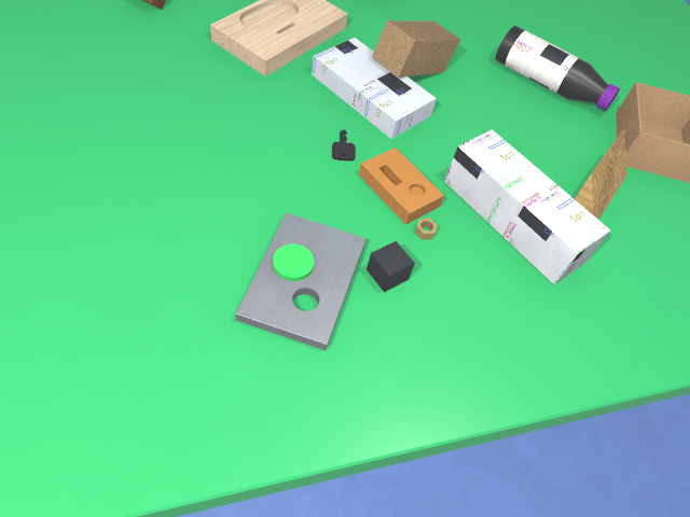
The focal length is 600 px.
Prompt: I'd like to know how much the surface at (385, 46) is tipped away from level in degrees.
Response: 71°

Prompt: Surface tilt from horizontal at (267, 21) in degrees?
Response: 1°

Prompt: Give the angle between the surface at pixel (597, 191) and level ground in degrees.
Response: 60°

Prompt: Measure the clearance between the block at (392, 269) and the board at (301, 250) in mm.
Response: 9 millimeters

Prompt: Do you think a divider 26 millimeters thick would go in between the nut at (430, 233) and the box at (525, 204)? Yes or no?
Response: yes

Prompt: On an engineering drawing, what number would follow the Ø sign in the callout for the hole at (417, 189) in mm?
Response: 17 millimeters

